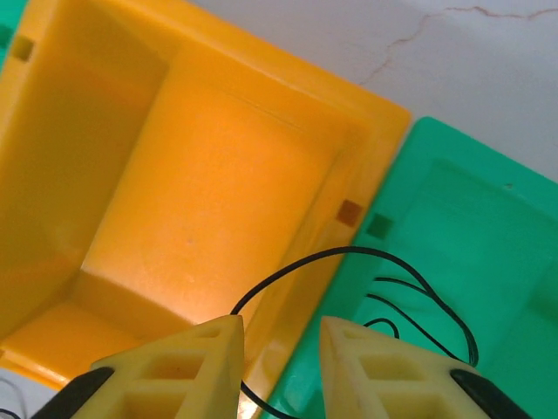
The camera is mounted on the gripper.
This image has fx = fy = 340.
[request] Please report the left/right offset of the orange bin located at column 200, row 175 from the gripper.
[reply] left: 43 mm
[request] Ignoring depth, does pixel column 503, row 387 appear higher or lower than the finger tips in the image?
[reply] lower
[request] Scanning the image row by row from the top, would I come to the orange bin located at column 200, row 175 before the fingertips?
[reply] yes
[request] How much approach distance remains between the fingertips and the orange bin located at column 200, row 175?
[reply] about 100 mm
